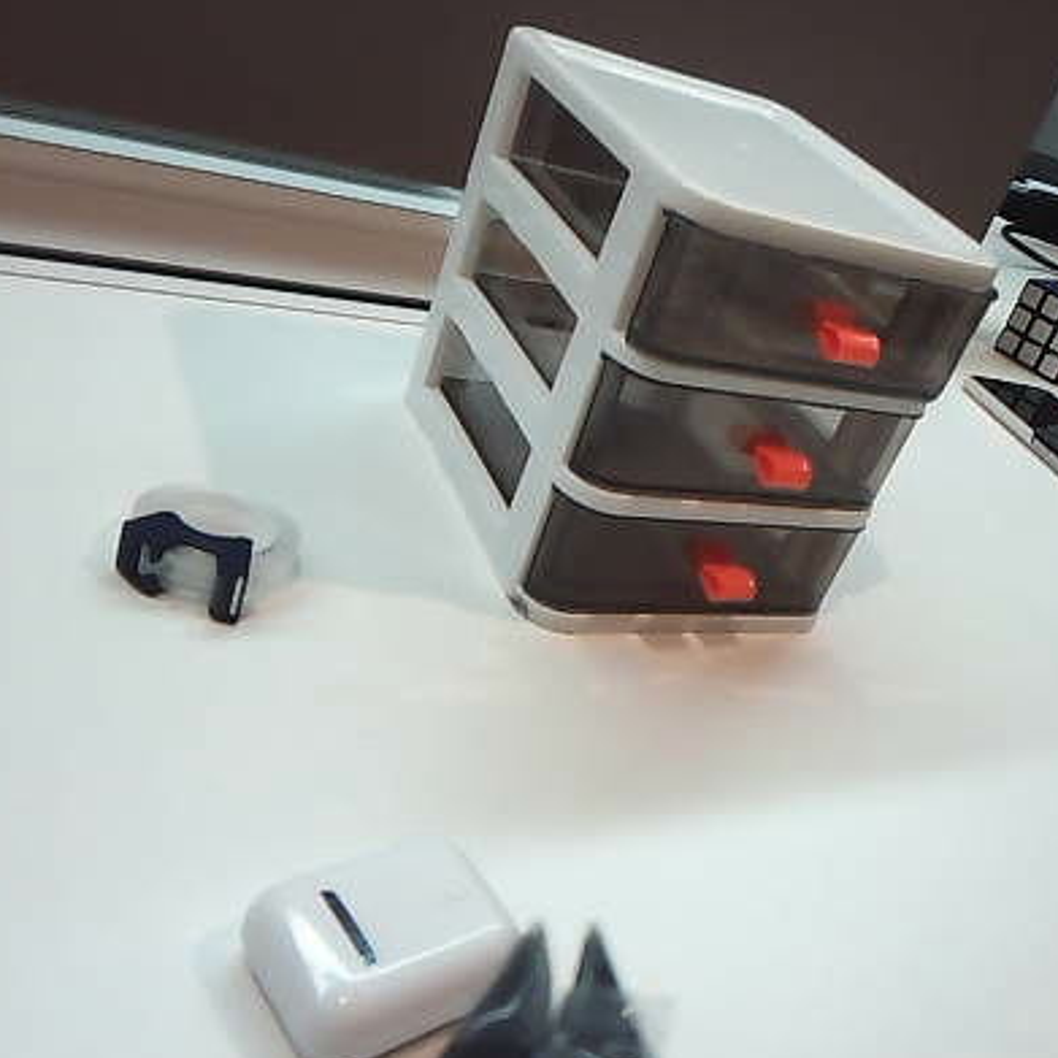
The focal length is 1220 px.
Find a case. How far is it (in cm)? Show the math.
Pixel: (377, 945)
Endpoints: (267, 1002), (492, 890)
Size in pixels = sqrt((492 - 267)^2 + (1002 - 890)^2) = 251 px
True size: about 5.3 cm
Depth = focal length * true size / size in pixels = 1220 * 5.3 / 251 = 25.8 cm
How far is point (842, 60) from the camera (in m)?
0.771
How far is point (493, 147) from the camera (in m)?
0.461
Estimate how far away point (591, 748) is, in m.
0.374
